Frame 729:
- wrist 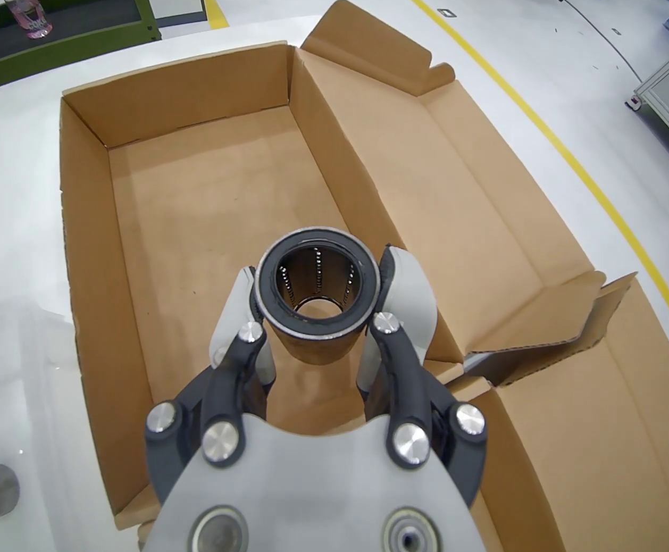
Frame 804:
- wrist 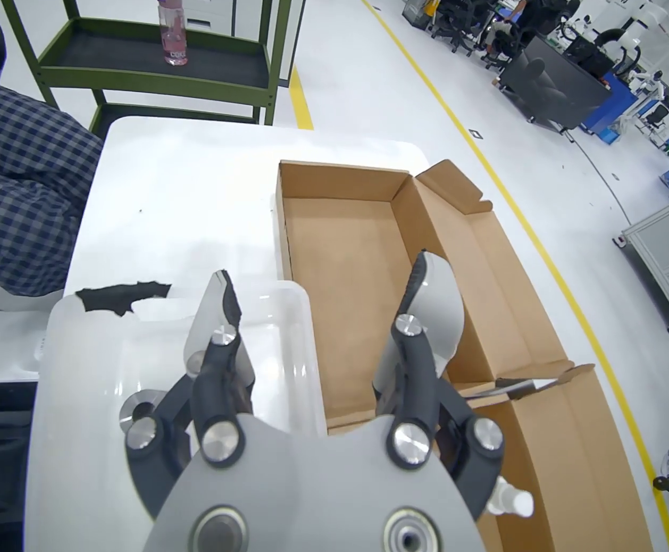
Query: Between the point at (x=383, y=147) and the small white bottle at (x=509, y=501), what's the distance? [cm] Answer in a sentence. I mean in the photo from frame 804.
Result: The real-world distance between the point at (x=383, y=147) and the small white bottle at (x=509, y=501) is approximately 56.4 centimeters.
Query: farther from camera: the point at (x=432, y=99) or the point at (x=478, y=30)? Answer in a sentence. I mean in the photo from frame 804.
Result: Out of the point at (x=432, y=99) and the point at (x=478, y=30), the one further from the camera is the point at (x=478, y=30).
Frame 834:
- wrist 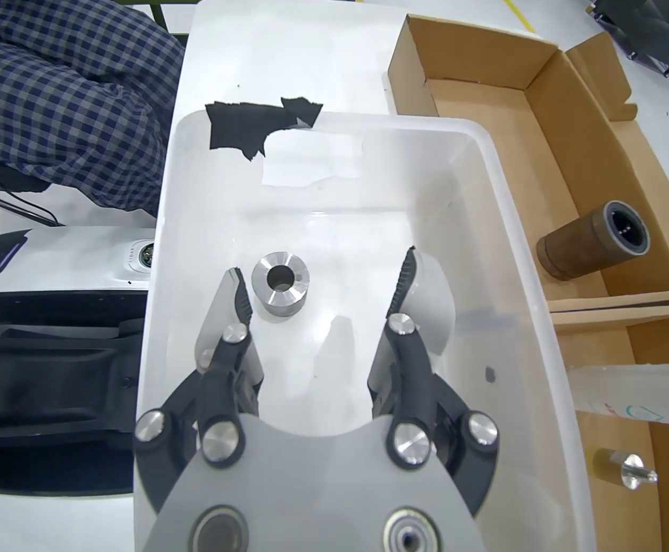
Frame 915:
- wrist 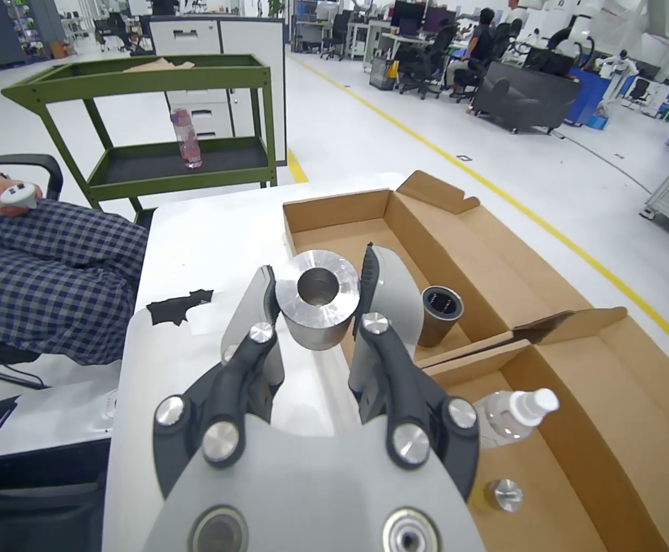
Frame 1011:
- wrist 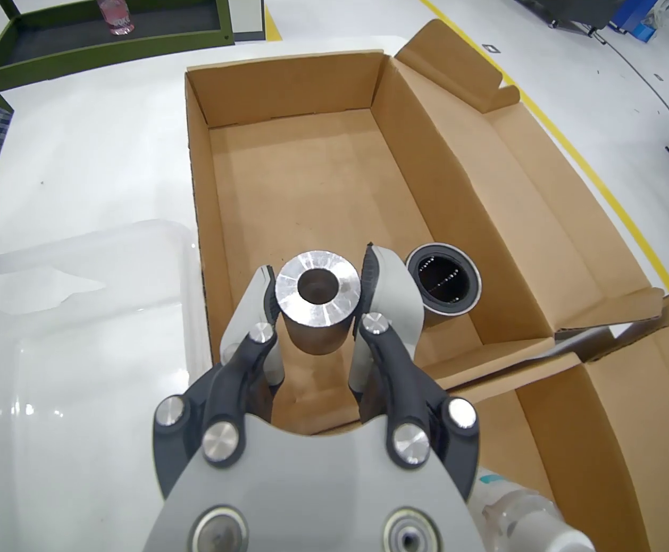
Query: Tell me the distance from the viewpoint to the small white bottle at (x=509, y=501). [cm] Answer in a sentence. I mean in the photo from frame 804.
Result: The camera is separated from the small white bottle at (x=509, y=501) by 16.8 centimeters.
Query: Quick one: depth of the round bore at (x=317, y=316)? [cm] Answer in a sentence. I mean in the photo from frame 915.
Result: The photo places the round bore at (x=317, y=316) at a depth of 10.5 centimeters.
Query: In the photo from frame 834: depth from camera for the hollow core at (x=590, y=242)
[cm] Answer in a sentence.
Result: The camera depth at the hollow core at (x=590, y=242) is 20.6 centimeters.
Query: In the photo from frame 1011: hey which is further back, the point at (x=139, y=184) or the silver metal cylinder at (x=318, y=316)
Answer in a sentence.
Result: Of the point at (x=139, y=184) and the silver metal cylinder at (x=318, y=316), the one with the larger depth is the point at (x=139, y=184).
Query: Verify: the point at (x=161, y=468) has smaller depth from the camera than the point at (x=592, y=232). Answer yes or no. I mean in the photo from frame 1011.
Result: yes
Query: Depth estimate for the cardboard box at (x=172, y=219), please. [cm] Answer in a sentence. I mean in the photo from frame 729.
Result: In camera coordinates, the cardboard box at (x=172, y=219) has a depth of 22.9 centimeters.
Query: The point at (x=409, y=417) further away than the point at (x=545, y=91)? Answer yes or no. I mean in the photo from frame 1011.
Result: no
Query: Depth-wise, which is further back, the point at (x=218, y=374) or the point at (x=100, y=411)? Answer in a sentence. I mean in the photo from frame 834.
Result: Given the point at (x=218, y=374) and the point at (x=100, y=411), the farther one from the lens is the point at (x=100, y=411).
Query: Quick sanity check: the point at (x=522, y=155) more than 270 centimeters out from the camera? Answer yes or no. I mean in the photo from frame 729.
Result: no
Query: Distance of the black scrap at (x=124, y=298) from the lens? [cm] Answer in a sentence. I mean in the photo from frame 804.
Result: The photo places the black scrap at (x=124, y=298) at a depth of 19.3 centimeters.
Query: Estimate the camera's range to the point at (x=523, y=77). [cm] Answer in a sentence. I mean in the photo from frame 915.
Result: The photo places the point at (x=523, y=77) at a depth of 260.3 centimeters.
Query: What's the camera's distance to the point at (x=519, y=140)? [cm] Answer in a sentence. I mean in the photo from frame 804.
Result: The point at (x=519, y=140) appears at a camera distance of 240.0 centimeters.
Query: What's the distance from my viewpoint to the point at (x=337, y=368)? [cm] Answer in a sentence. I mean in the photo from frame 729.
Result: Seen from the camera, the point at (x=337, y=368) lies at a depth of 21.0 centimeters.
